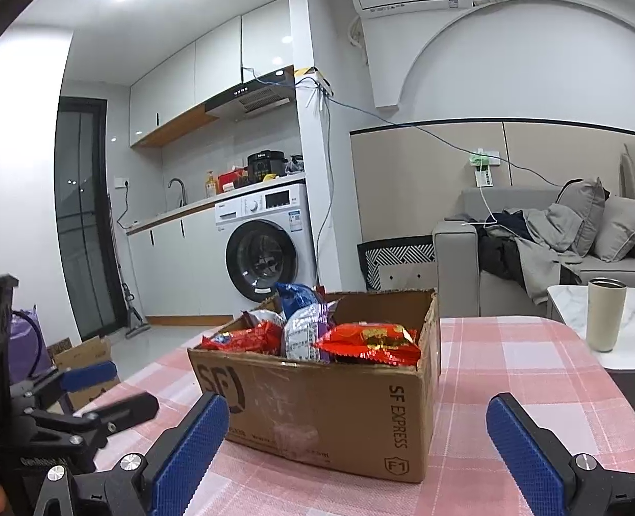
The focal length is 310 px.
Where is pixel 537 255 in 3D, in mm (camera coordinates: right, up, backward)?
(1021, 51, -1209)

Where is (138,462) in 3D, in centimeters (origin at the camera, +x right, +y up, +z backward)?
(-5.1, -5.1, -6.1)

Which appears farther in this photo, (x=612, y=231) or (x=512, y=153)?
(x=512, y=153)

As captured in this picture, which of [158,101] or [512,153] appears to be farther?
[158,101]

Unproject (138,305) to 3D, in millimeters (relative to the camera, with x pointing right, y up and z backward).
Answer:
(-1859, -410, -2824)

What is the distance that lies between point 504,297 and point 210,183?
2534 millimetres

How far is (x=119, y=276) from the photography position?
2.680m

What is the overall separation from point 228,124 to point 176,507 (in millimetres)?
3041

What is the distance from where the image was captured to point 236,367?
248 mm

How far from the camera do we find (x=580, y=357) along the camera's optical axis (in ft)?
1.000

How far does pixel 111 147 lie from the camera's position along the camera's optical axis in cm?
257.0

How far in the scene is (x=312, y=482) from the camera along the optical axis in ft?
0.720

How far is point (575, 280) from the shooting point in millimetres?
1110

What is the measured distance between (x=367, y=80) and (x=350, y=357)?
292.6 centimetres

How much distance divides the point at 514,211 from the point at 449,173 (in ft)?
1.848

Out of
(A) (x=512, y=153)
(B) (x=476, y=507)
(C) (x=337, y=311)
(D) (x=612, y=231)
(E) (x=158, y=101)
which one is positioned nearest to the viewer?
(B) (x=476, y=507)

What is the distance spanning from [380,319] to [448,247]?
126.0cm

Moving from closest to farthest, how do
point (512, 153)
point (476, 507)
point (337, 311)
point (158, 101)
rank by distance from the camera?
point (476, 507)
point (337, 311)
point (512, 153)
point (158, 101)

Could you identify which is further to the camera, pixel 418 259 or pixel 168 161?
pixel 168 161

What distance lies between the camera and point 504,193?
5.883 feet

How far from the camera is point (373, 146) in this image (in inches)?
89.45

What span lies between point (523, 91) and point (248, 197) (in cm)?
225.4

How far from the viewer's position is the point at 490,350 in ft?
1.285
